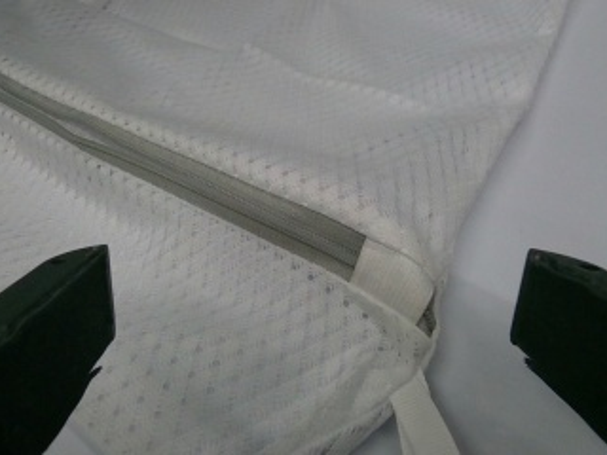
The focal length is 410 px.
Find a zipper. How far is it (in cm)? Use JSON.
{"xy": [272, 217], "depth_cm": 14.2}
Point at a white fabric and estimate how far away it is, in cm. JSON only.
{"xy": [348, 101], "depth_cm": 20.0}
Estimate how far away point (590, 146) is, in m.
0.171
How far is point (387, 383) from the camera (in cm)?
9.5
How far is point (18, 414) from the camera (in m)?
0.060
